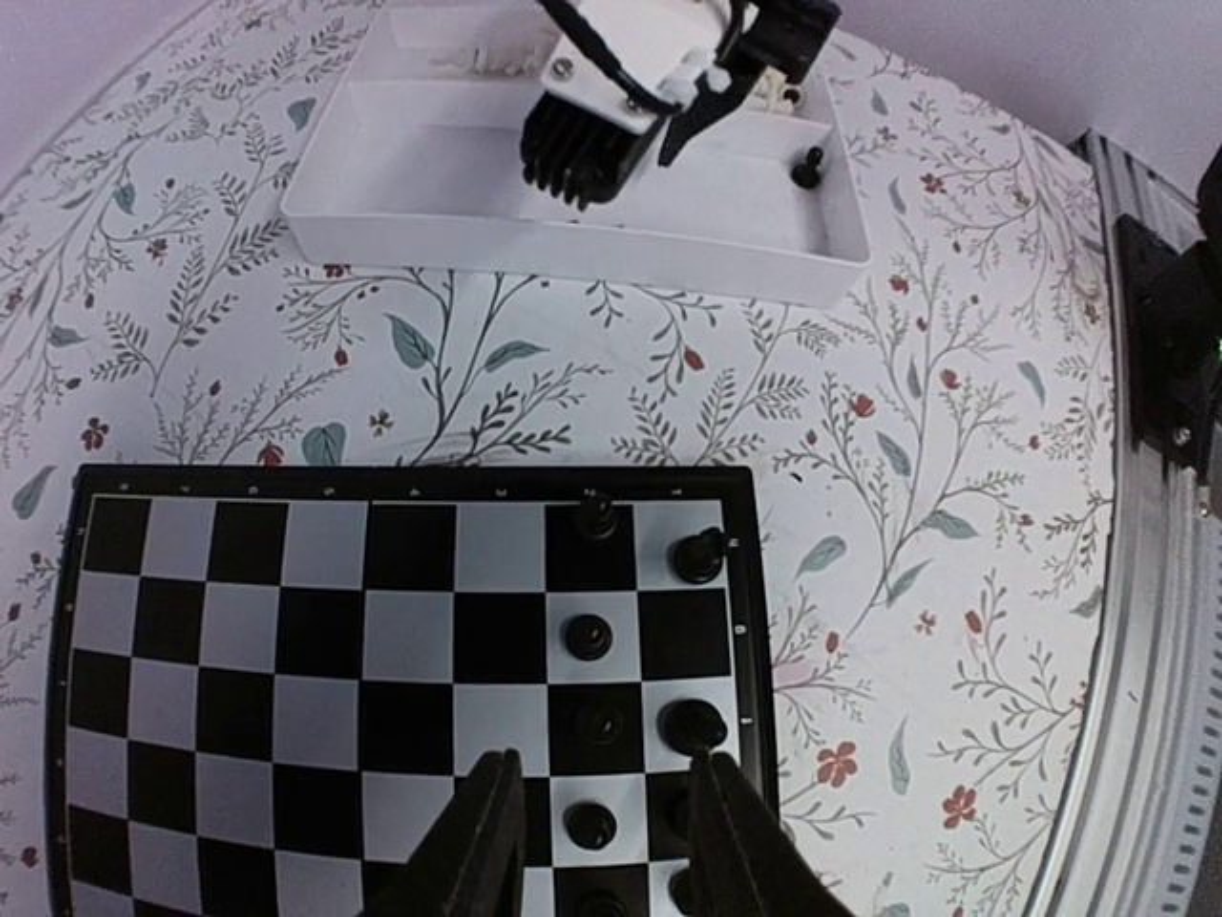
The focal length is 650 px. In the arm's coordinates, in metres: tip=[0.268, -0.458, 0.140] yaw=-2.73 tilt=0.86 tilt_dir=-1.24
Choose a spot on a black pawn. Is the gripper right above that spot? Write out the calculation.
Black pawn: at (697, 554)
Spot straight below the gripper: (573, 745)
Gap right in the picture ≈ 0.041 m
Gap up in the picture ≈ 0.065 m
Picture right, in the arm's axes = (cos(yaw), sin(yaw)) = (cos(-2.73), sin(-2.73)) = (-0.916, -0.400)
Picture up, in the arm's axes = (-sin(yaw), cos(yaw)) = (0.400, -0.916)
Move = gap right * picture right + gap up * picture up = 0.041 * (-0.916, -0.400) + 0.065 * (0.400, -0.916) = (-0.012, -0.076) m
Target = tip + move = (0.268, -0.458) + (-0.012, -0.076) = (0.256, -0.534) m
Distance to move = sqrt((-0.012)^2 + (-0.076)^2) = 0.077 m
Lined up (within 0.02 m)? 0.077 >= 0.02, so no
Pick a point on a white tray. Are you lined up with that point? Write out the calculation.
White tray: at (409, 172)
Spot straight below the gripper: (573, 745)
Gap right in the picture ≈ -0.091 m
Gap up in the picture ≈ 0.260 m
Picture right, in the arm's axes = (cos(yaw), sin(yaw)) = (cos(-2.73), sin(-2.73)) = (-0.916, -0.400)
Picture up, in the arm's axes = (-sin(yaw), cos(yaw)) = (0.400, -0.916)
Move = gap right * picture right + gap up * picture up = -0.091 * (-0.916, -0.400) + 0.260 * (0.400, -0.916) = (0.187, -0.202) m
Target = tip + move = (0.268, -0.458) + (0.187, -0.202) = (0.455, -0.660) m
Distance to move = sqrt(0.187^2 + (-0.202)^2) = 0.275 m
Lined up (within 0.02 m)? 0.275 >= 0.02, so no
